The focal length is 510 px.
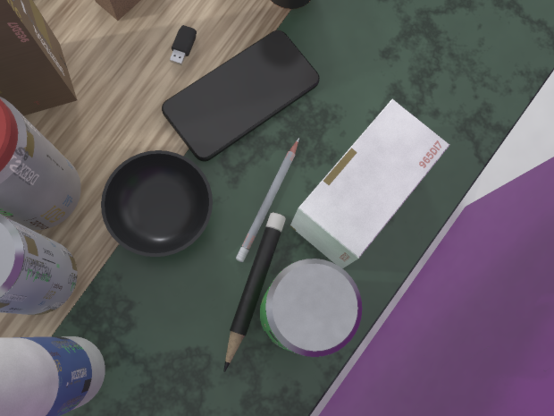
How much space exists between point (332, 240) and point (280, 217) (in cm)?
6.9

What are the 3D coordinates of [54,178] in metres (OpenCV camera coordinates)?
(-0.173, -0.023, 0.403)

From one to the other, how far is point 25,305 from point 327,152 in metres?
0.292

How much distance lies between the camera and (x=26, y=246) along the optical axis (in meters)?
0.347

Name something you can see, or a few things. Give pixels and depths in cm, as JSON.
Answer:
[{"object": "phone", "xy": [239, 95], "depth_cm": 49.8}, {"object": "USB stick", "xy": [182, 44], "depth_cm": 50.4}]

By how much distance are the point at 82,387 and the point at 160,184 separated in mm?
186

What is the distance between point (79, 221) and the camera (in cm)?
46.7

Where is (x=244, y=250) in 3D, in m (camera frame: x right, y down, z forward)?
(-0.029, 0.039, 0.464)

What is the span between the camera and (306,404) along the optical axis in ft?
1.455

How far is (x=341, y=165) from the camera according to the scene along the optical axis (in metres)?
0.421

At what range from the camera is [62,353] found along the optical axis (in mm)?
354

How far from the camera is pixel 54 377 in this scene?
0.321m

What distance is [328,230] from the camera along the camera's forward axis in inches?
16.04

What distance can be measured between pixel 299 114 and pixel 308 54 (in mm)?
67

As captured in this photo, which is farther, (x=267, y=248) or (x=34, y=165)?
(x=267, y=248)

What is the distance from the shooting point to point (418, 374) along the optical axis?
2.712 feet
